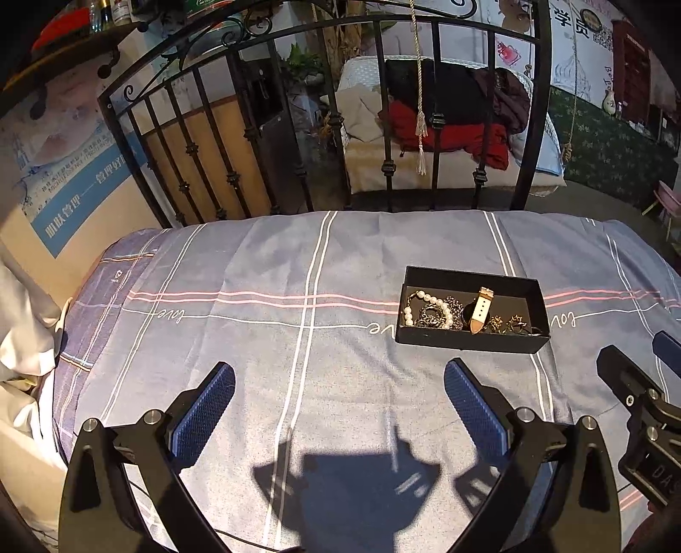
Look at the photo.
Question: Based on this photo, what's the distance between point (326, 305) and point (172, 95)?
[A] 2191 millimetres
[B] 414 millimetres
[C] 1258 millimetres
[D] 722 millimetres
Answer: D

Question: Depth of point (548, 163) minus depth of point (195, 267)?
[A] 324 millimetres
[B] 144 millimetres
[C] 216 millimetres
[D] 96 millimetres
Answer: A

Question: What distance is point (172, 95) from the camera at?
[A] 461 millimetres
[B] 714 millimetres
[C] 298 millimetres
Answer: A

